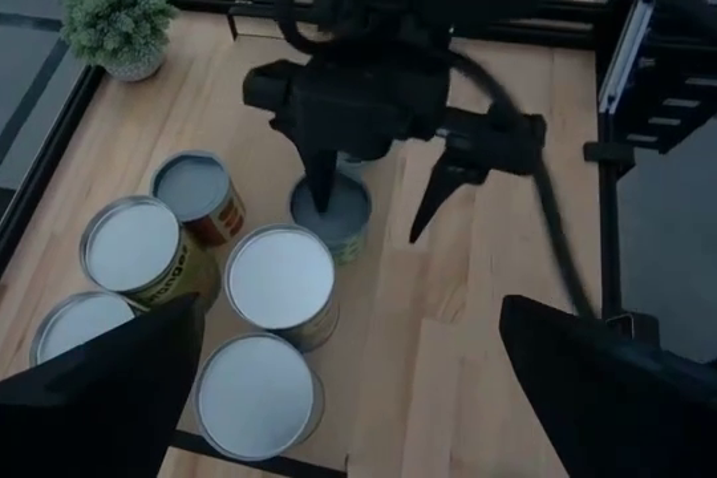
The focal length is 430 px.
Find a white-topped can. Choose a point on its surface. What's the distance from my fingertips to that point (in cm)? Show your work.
Where the fingertips would meet: at (361, 318), depth ~ 11.0 cm
White-topped can: at (89, 312), depth ~ 26.6 cm
Ahead = object depth - fingertip depth = 26.6 - 11.0 = 15.6 cm
Right of the fingertips ~ -15.4 cm
Down from the fingertips ~ 2.4 cm
Total distance = sqrt(ahead**2 + right**2 + down**2) = sqrt(15.6**2 + (-15.4)**2 + 2.4**2) = 22.1 cm
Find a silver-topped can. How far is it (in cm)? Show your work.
Location: (146, 260)
Opposite edges: (132, 300), (174, 217)
Span in pixels = sqrt((174 - 132)**2 + (300 - 217)**2) = 93 px
Real span ~ 5.9 cm
Depth = focal length * real span / span in pixels = 430 * 5.9 / 93 = 27.3 cm
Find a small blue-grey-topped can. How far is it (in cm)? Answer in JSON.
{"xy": [340, 225], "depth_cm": 32.8}
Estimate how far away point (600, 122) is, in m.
0.57
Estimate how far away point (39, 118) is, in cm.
173.7
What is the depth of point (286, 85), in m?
0.27
